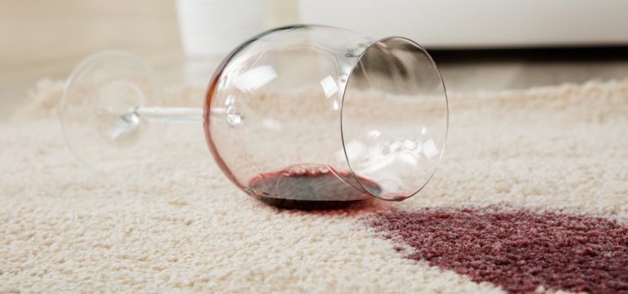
**From where the camera stands, is the glass stem located at (180,113) or the red wine located at (309,189) closer?**
The red wine, by the look of it.

**The glass base or the wine glass located at (282,116), which one's closer?**
The wine glass, I think.

**Give the depth of the glass rim relative to the camera. (in cm)**
That's 51.5 cm.

**Tell me the distance from the viewpoint to the point at (238,108). (in cm)**
Approximately 54.2 cm.

**From where this photo was taken, how far away is the point at (329,112) (cm)?**
Its depth is about 52.9 cm.

